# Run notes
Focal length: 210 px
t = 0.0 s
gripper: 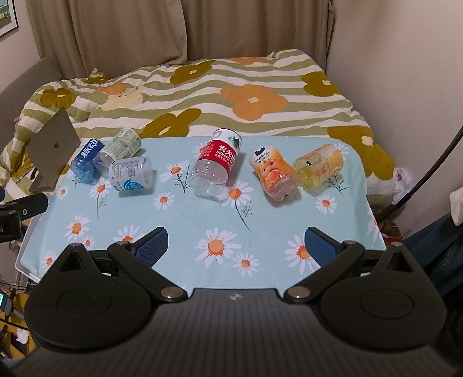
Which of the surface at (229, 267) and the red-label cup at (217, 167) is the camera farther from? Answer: red-label cup at (217, 167)
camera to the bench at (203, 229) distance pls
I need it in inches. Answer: 13.2
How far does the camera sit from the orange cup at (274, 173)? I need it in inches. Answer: 13.0
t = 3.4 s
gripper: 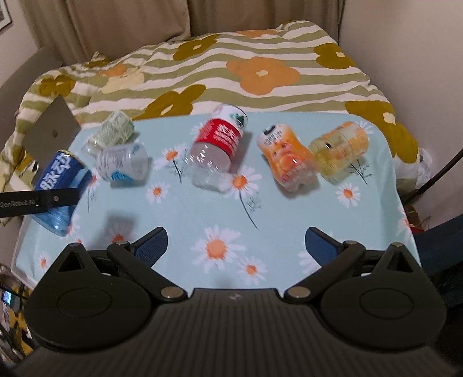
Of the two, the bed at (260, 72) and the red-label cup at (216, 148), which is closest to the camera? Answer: red-label cup
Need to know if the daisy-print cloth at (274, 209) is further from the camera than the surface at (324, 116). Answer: no
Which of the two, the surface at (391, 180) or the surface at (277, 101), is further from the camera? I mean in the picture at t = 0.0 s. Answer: surface at (277, 101)
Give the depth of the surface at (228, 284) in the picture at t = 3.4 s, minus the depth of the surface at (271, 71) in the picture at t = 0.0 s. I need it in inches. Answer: -34.4
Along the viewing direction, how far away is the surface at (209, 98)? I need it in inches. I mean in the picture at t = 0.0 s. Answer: 33.6
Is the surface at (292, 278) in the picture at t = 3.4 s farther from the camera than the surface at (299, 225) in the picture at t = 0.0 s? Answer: no
